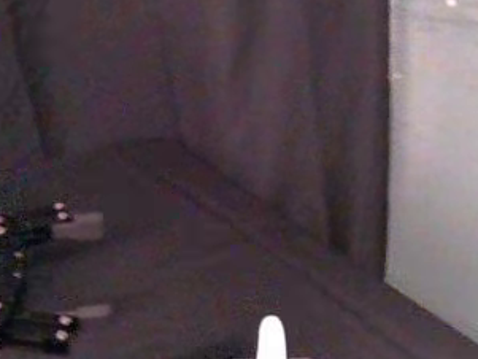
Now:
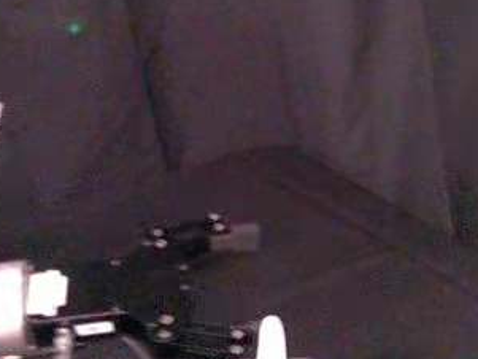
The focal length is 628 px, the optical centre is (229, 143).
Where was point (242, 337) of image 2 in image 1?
[70, 323]
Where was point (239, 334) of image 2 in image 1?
[66, 320]
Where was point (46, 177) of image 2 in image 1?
out of view
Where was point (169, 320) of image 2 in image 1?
out of view
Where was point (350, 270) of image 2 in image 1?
[208, 261]
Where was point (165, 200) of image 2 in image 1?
[40, 189]
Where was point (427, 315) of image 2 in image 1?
[272, 304]
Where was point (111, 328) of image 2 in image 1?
out of view
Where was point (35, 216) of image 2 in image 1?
out of view
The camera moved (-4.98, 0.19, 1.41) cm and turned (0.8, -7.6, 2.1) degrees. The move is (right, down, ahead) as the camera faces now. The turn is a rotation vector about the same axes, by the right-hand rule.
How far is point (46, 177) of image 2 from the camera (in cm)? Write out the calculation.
Same point in image 1: out of view, so can't triangulate
Depth by eye ≈ 82.8 cm
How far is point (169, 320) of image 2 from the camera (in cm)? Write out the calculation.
Same point in image 1: out of view, so can't triangulate
Depth by eye ≈ 37.6 cm
